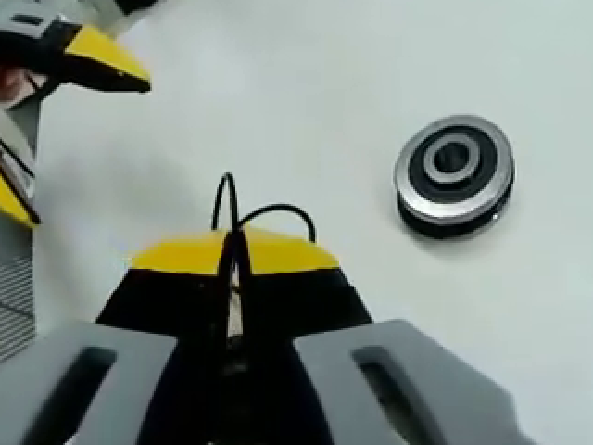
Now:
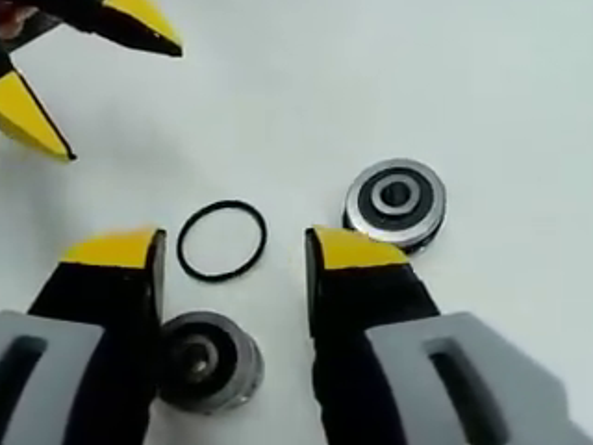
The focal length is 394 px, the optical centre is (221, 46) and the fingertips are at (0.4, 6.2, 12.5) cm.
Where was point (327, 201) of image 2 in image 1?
[375, 181]
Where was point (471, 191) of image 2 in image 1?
[534, 142]
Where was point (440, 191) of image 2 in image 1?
[503, 146]
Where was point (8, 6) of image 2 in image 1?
out of view
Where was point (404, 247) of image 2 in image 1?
[470, 219]
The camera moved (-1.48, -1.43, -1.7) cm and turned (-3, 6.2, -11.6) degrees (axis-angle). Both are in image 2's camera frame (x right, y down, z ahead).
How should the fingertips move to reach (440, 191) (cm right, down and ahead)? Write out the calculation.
Match in image 1: (503, 146)
Lens distortion: large, but it has little effect on this depth
Without the rotation = (503, 146) rotated by (3, -6.2, 11.6) degrees = (419, 165)
Parallax in y = 165 - 191 = -26 px
Pixels from centre = 165 - 46 = 119 px
Depth = (focal length · move down - pixels from centre · move ahead) / parallax = (394 · (-1.43) - 119 · (-1.7)) / (-26) = (-563.42 - (-202.3)) / (-26) = -361.12 / (-26) = 13.9 cm
Right of the camera ≈ 9.2 cm
Down from the camera ≈ 6.1 cm
From the fingertips = (right, down, depth) - fingertips = (9.2, 6.1, 13.9) - (0.4, 6.2, 12.5) = (8.8, -0.1, 1.4) cm
If I closed now, would that point be between the fingertips? no
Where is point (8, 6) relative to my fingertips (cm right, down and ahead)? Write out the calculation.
Match in image 1: out of view, so can't triangulate
Depth ≈ 23.6 cm
Right of the camera ≈ -14.3 cm
Down from the camera ≈ -2.7 cm
From the fingertips = (right, down, depth) - fingertips = (-14.3, -2.7, 23.6) - (0.4, 6.2, 12.5) = (-14.7, -8.9, 11.1) cm
If I closed now, would that point be between the fingertips? no
